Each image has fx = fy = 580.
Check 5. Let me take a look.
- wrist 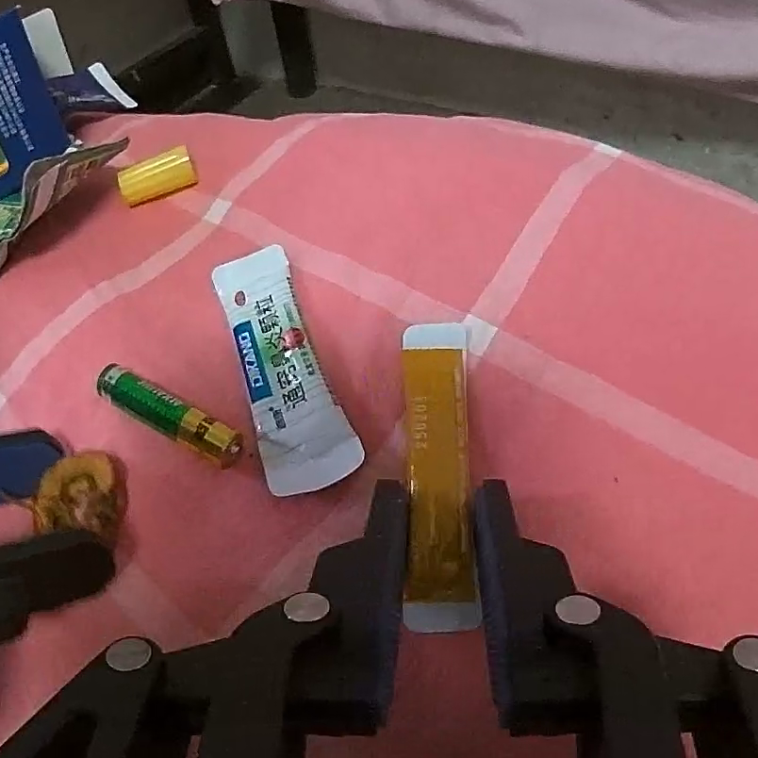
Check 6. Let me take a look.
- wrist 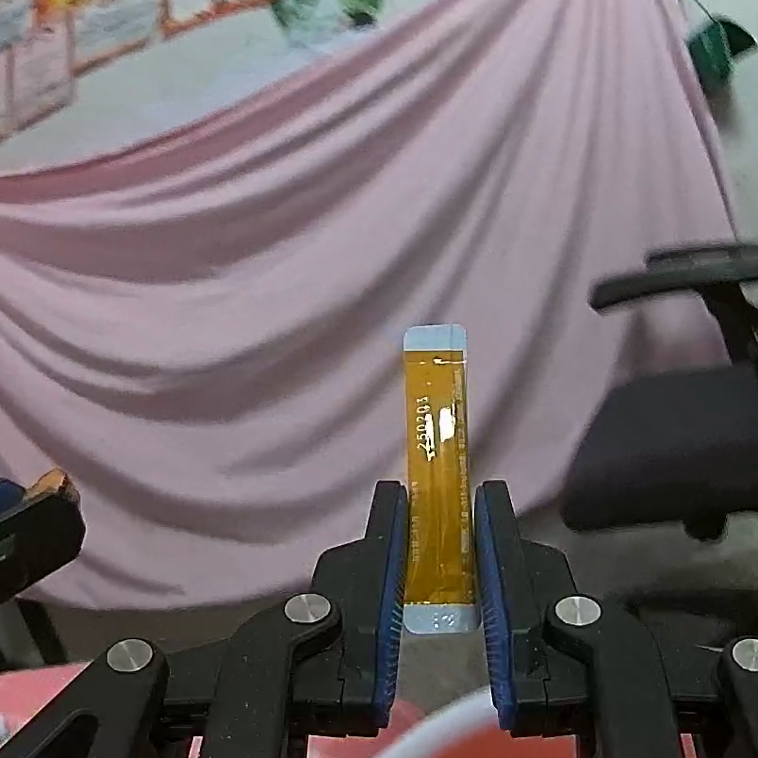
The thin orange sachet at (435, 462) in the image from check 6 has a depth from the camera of 12.3 cm.
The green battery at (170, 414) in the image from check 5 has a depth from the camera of 12.6 cm.
